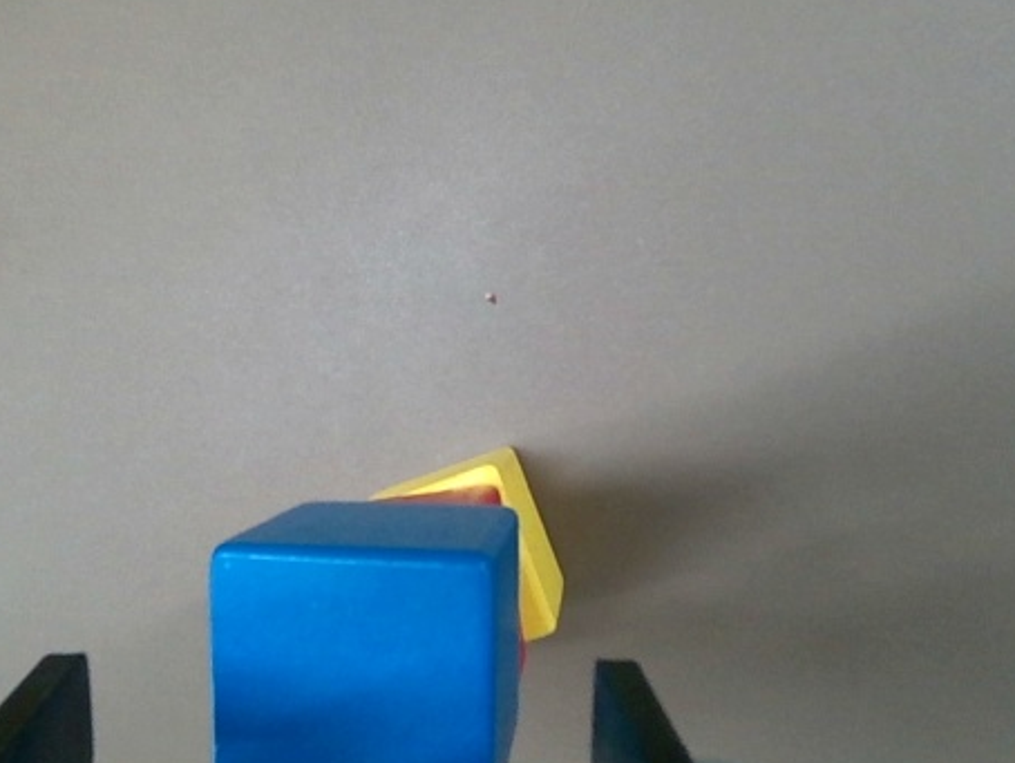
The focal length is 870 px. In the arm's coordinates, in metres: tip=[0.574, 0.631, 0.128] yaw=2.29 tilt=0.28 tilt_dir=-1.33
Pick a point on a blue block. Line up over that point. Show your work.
Blue block: pixel (365, 616)
Going straight down, the gripper lands at: (351, 683)
Offset right in the image ≈ 0.011 m
Offset up in the image ≈ 0.020 m
Image right, in the arm's axes = (cos(yaw), sin(yaw)) = (cos(2.29), sin(2.29)) = (-0.659, 0.752)
Image up, in the arm's axes = (-sin(yaw), cos(yaw)) = (-0.752, -0.659)
Move = offset right * image right + offset up * image up = 0.011 * (-0.659, 0.752) + 0.020 * (-0.752, -0.659) = (-0.022, -0.005) m
New position = tip + move = (0.574, 0.631) + (-0.022, -0.005) = (0.552, 0.626) m
Distance to move = sqrt((-0.022)^2 + (-0.005)^2) = 0.023 m
Lined up already (within 0.02 m)? 0.023 >= 0.02, so no
